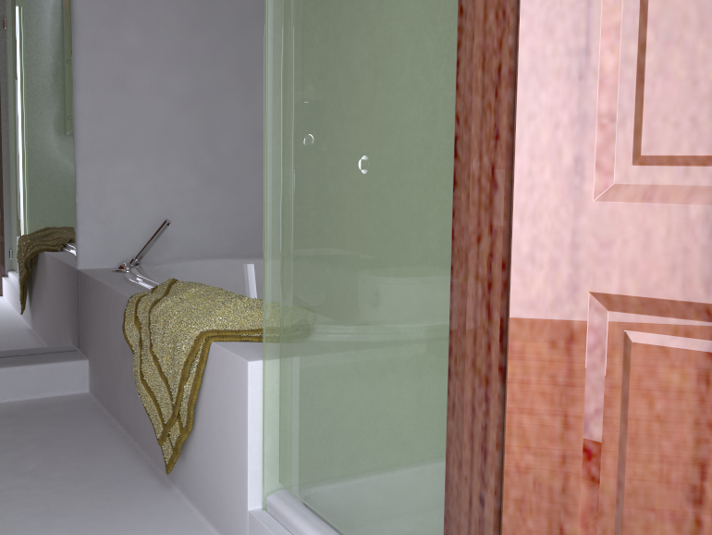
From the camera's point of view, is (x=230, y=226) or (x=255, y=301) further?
(x=230, y=226)

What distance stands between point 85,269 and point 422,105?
2337mm

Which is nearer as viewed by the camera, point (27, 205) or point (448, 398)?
point (448, 398)

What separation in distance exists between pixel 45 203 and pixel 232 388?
5.57 ft

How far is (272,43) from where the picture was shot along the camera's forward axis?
1.66 meters

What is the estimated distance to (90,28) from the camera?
10.4 feet

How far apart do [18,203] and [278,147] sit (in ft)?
5.90

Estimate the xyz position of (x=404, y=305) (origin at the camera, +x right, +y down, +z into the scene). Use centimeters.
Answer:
(8, 6, 131)

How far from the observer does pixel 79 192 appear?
323 centimetres

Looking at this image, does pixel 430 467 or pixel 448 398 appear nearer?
pixel 448 398

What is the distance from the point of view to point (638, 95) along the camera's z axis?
77 centimetres

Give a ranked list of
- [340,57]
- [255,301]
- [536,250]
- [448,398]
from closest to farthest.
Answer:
[536,250] < [448,398] < [340,57] < [255,301]

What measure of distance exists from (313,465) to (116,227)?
1.99 meters

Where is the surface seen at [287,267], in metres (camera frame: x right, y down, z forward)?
(-0.14, 0.00, 1.69)

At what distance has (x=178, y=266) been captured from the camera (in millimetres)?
3265

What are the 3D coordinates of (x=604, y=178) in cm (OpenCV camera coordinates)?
(24, -9, 79)

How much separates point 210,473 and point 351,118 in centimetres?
99

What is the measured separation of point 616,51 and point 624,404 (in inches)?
13.4

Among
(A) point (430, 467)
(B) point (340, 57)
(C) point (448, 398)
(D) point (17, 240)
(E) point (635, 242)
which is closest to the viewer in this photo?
(E) point (635, 242)

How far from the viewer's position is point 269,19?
5.41ft

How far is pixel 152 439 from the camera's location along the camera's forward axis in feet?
7.90

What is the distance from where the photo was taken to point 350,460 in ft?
4.87

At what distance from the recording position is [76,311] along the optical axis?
10.7ft
